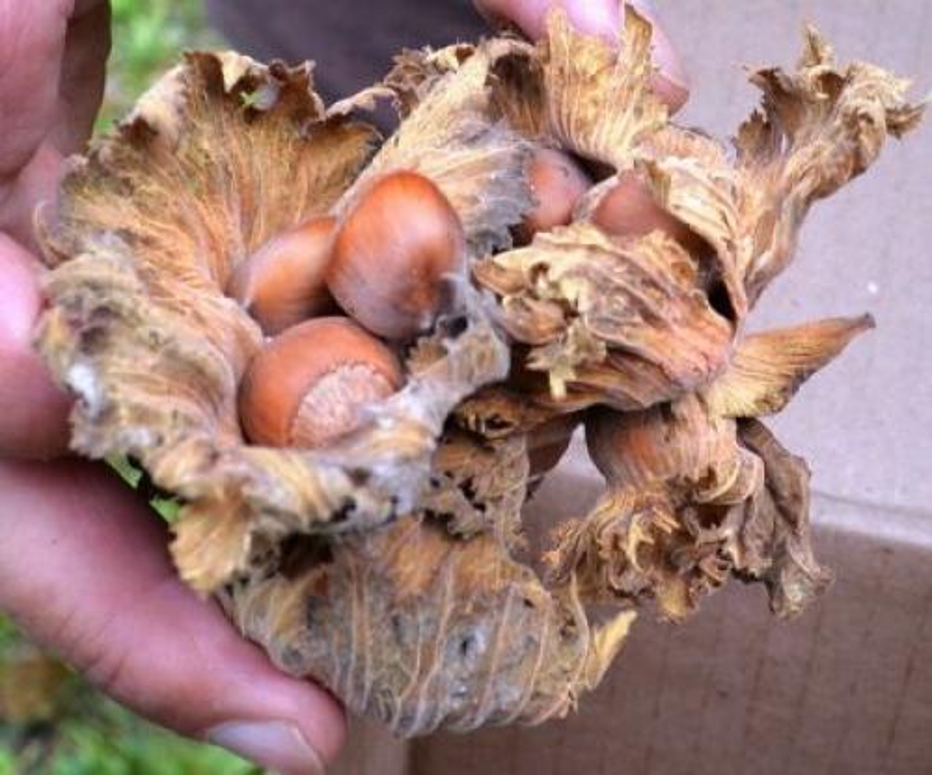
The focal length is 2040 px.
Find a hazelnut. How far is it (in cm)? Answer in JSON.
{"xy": [396, 256], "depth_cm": 22.8}
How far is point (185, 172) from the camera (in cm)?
24.0
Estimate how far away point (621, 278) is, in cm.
22.7
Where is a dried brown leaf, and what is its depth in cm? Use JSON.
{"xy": [780, 366], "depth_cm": 25.1}
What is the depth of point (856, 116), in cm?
23.7
